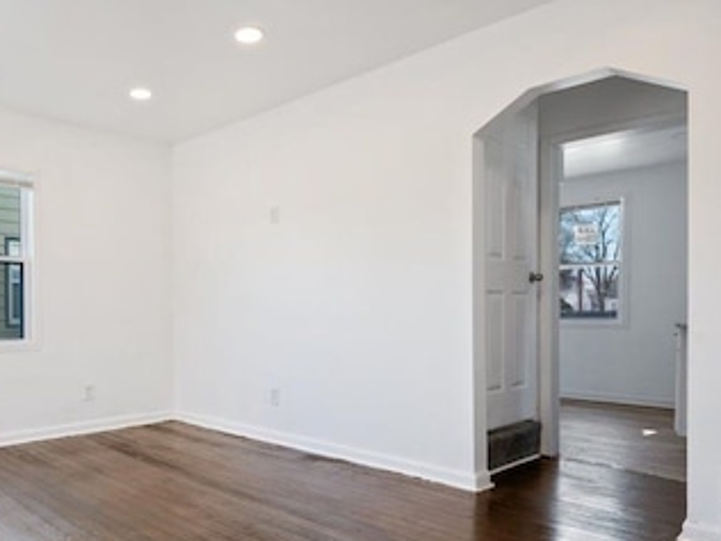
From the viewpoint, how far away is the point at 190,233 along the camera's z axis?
5367mm

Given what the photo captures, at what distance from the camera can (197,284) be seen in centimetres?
529

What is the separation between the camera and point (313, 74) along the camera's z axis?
4181 millimetres

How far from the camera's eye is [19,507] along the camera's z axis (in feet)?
9.06

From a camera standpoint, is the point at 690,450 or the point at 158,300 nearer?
the point at 690,450

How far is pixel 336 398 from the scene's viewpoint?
4.25 meters

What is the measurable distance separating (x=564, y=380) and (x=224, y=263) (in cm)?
478

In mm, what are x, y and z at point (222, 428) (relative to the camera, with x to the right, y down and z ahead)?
(-1185, 1341, 4958)

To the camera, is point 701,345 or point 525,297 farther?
point 525,297

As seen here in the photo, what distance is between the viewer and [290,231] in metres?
4.61

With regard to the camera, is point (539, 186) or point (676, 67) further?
point (539, 186)

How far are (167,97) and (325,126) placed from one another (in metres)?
1.17

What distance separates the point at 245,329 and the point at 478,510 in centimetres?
238

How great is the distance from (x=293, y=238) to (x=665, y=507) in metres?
2.76

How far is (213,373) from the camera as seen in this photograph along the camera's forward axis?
5107mm

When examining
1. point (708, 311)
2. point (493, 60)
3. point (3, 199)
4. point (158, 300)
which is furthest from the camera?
point (158, 300)

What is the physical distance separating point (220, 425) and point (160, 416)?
0.70 meters

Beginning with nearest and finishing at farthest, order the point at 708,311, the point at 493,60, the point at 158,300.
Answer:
the point at 708,311 < the point at 493,60 < the point at 158,300

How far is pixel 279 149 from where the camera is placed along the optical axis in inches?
186

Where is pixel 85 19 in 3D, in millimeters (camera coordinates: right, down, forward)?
(-1477, -1340, 3139)

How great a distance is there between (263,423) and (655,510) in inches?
101

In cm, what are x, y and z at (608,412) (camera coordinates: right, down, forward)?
(242, 149, 686)

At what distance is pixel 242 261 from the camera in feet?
16.2
